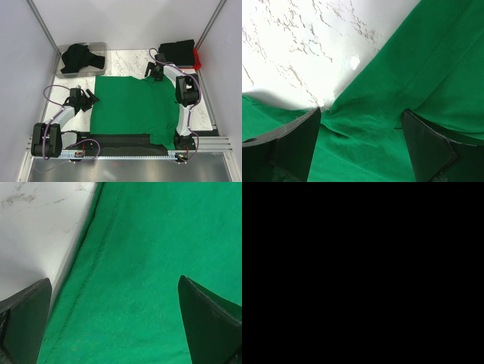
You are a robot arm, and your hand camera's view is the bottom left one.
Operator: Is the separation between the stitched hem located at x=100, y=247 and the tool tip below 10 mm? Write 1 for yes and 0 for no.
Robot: 0
